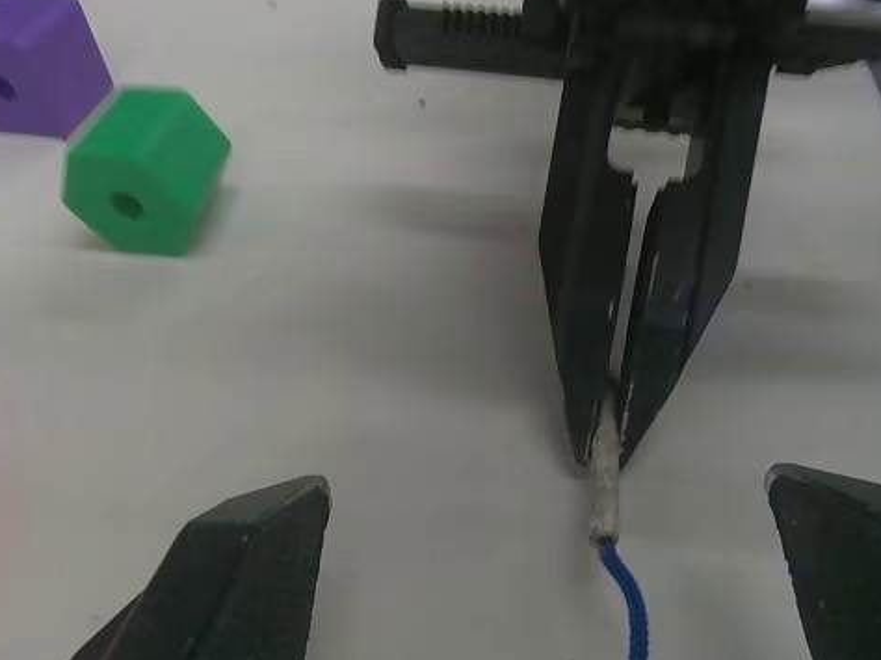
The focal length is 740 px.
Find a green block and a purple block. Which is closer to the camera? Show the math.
Green block: pixel (144, 168), depth ≈ 16.7 cm
Purple block: pixel (21, 52), depth ≈ 20.9 cm
Compare the depths: 16.7 < 20.9
Closer: green block
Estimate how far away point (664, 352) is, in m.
0.130
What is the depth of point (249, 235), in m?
0.196
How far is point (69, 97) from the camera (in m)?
0.223
